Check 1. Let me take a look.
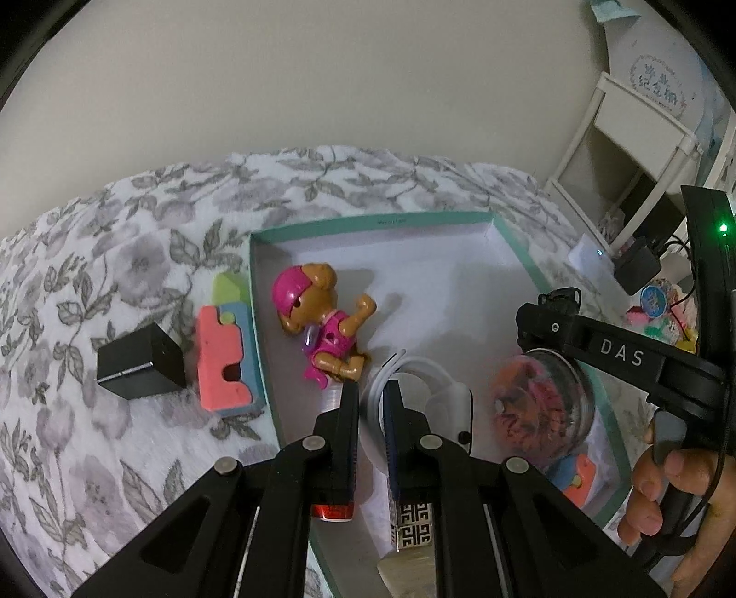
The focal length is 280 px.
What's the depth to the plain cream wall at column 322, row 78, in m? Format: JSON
{"answer_m": 0.259}
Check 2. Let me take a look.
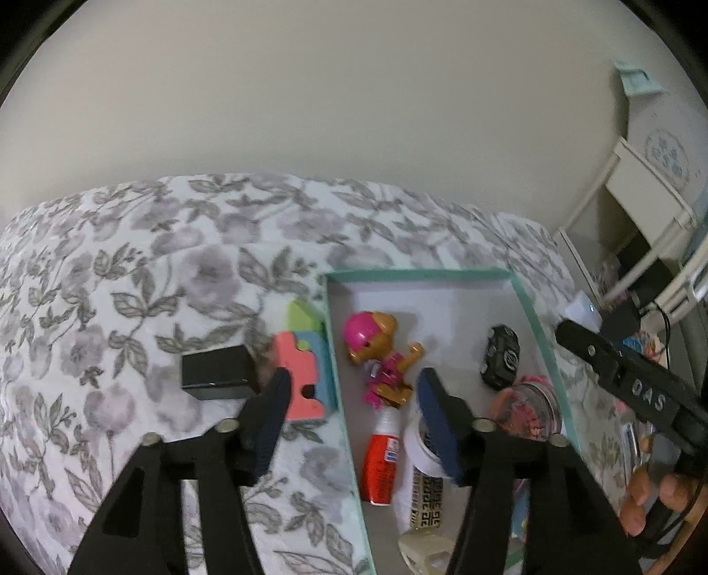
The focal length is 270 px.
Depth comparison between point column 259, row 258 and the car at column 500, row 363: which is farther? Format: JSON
{"answer": "point column 259, row 258"}
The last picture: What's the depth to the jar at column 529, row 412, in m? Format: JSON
{"answer_m": 0.164}
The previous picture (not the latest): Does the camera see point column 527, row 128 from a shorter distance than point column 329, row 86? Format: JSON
{"answer": false}
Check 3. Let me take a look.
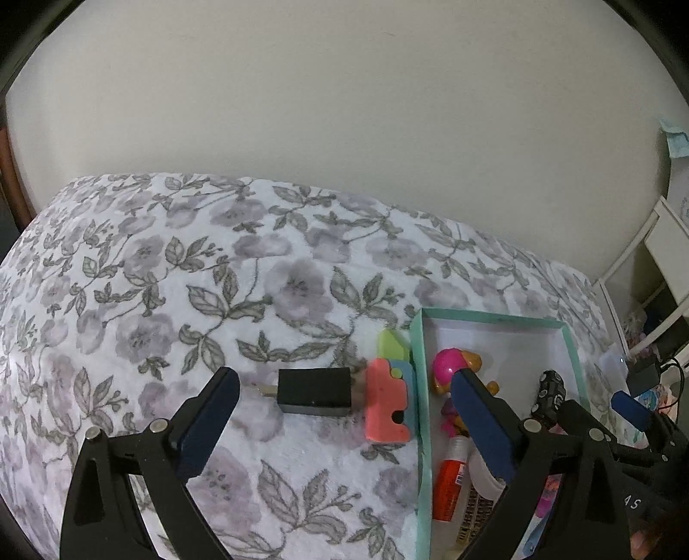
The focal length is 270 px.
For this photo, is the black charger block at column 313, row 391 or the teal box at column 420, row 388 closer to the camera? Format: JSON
{"answer": "black charger block"}
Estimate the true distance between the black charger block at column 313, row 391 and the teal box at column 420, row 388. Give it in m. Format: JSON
{"answer_m": 0.089}
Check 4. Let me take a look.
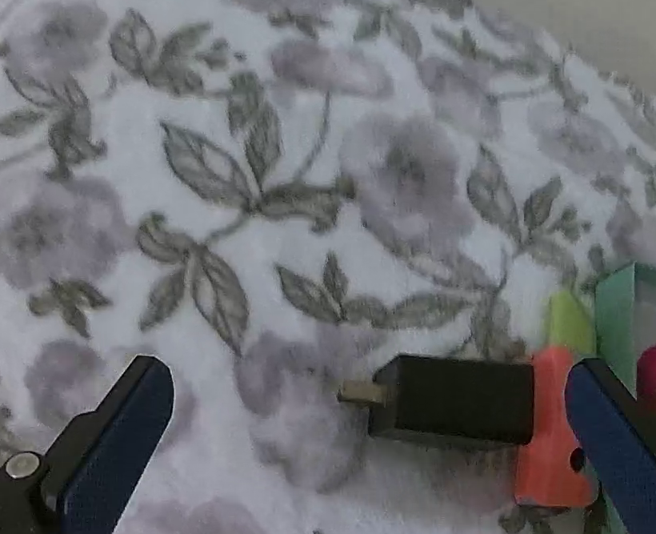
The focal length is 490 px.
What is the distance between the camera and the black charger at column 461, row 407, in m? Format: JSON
{"answer_m": 0.157}
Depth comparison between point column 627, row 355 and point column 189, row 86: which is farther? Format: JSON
{"answer": "point column 189, row 86"}
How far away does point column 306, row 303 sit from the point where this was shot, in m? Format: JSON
{"answer_m": 0.201}
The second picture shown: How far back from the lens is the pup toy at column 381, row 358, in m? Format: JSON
{"answer_m": 0.207}
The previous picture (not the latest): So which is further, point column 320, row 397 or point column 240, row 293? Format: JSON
{"answer": "point column 240, row 293"}
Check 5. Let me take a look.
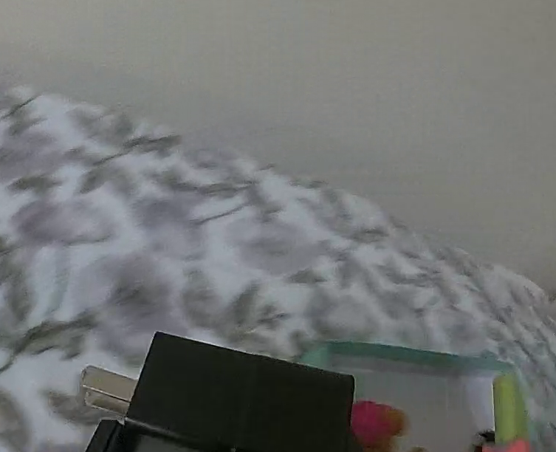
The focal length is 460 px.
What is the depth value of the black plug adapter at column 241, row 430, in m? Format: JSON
{"answer_m": 0.099}
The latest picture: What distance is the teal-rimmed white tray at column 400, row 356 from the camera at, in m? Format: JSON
{"answer_m": 0.321}
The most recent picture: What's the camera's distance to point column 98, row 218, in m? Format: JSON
{"answer_m": 0.299}
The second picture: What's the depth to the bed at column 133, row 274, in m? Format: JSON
{"answer_m": 0.221}
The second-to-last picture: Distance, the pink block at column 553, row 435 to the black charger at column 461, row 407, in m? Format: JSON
{"answer_m": 0.056}
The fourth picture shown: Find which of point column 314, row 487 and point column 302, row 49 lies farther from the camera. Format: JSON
{"answer": "point column 302, row 49"}
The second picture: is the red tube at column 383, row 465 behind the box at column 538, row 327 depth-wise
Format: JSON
{"answer": false}
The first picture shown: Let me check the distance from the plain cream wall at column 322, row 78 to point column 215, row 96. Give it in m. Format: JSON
{"answer_m": 0.139}
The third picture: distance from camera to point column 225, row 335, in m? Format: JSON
{"answer_m": 0.224}
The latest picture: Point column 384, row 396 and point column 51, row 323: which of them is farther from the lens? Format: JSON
{"answer": "point column 384, row 396"}
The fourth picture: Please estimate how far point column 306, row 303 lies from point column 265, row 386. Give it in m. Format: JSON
{"answer_m": 0.038}
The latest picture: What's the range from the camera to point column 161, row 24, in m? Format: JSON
{"answer_m": 0.357}
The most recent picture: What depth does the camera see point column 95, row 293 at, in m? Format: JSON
{"answer_m": 0.259}
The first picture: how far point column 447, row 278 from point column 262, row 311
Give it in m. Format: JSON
{"answer_m": 0.149}
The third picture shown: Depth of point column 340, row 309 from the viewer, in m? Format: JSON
{"answer_m": 0.259}
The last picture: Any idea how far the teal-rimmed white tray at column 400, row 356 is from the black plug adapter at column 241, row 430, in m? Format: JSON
{"answer_m": 0.248}
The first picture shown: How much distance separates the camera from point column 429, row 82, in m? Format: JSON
{"answer_m": 0.282}
